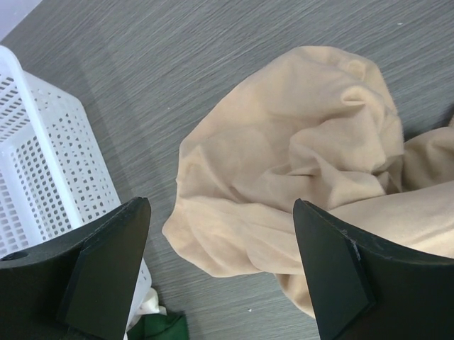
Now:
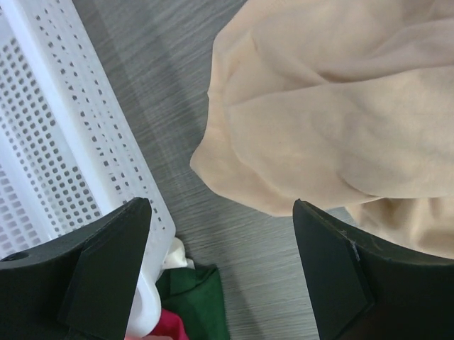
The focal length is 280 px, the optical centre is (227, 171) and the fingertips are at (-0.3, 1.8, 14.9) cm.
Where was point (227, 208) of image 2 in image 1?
[191, 266]
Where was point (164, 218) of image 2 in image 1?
[144, 271]
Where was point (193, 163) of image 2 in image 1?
[164, 231]
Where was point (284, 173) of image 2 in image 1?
[218, 246]
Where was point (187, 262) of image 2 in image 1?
[159, 309]
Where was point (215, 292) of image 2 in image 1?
[181, 336]
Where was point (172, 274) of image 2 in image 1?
[146, 319]
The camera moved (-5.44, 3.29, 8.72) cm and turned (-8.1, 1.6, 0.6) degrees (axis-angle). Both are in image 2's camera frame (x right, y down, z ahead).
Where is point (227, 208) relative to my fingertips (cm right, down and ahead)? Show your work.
Same point in image 1: (191, 266)
Lens distortion: small
Without the rotation = (191, 266) rotated by (8.1, -1.6, -0.6) degrees = (185, 224)
Parallax in x = 185 - 227 = -42 px
Pixels from centre = 185 - 227 = -42 px
Depth = (focal length * move right - pixels from centre * move ahead) / parallax = (280 * (-5.44) - (-42) * 8.72) / (-42) = (-1523.2 - (-366.24)) / (-42) = -1156.96 / (-42) = 27.5 cm
Right of the camera = (x - centre x) * depth / focal length = (227 - 227) * 27.5 / 280 = 0.0 cm
Down from the camera = (y - centre y) * depth / focal length = (208 - 171) * 27.5 / 280 = 3.6 cm
Offset = (right, down, depth) - fingertips = (0.0, 3.6, 27.5) - (-0.3, 1.8, 14.9) = (0.3, 1.8, 12.6) cm
Between the fingers? no
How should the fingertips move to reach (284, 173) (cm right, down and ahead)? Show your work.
Same point in image 1: (218, 246)
Lens distortion: small
Without the rotation = (218, 246) rotated by (8.1, -1.6, -0.6) degrees = (211, 205)
Parallax in x = 211 - 284 = -73 px
Pixels from centre = 211 - 227 = -16 px
Depth = (focal length * move right - pixels from centre * move ahead) / parallax = (280 * (-5.44) - (-16) * 8.72) / (-73) = (-1523.2 - (-139.52)) / (-73) = -1383.68 / (-73) = 19.0 cm
Right of the camera = (x - centre x) * depth / focal length = (284 - 227) * 19.0 / 280 = 3.9 cm
Down from the camera = (y - centre y) * depth / focal length = (173 - 171) * 19.0 / 280 = 0.1 cm
Offset = (right, down, depth) - fingertips = (3.9, 0.1, 19.0) - (-0.3, 1.8, 14.9) = (4.2, -1.7, 4.1) cm
Between the fingers? no
